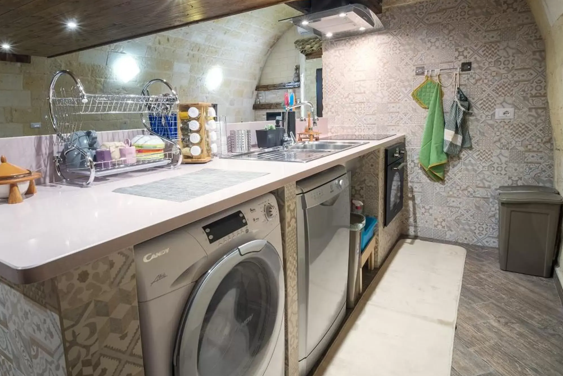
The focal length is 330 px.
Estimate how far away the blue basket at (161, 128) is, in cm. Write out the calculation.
Edge pixels: (150, 127), (178, 127)
Actual size: about 15.3 cm
Apparent size = 178 - 150 = 28 px
Distance = focal length * actual size / apparent size = 330 * 15.3 / 28 = 180.3 cm
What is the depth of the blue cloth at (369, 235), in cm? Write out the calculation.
Edge pixels: (372, 216), (362, 251)
Actual size: about 24.6 cm
Apparent size = sqrt((372 - 362)^2 + (251 - 216)^2) = 36 px
Distance = focal length * actual size / apparent size = 330 * 24.6 / 36 = 225.5 cm
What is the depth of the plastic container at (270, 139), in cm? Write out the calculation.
Edge pixels: (256, 137), (283, 137)
Actual size: about 20.1 cm
Apparent size = 283 - 256 = 27 px
Distance = focal length * actual size / apparent size = 330 * 20.1 / 27 = 245.7 cm
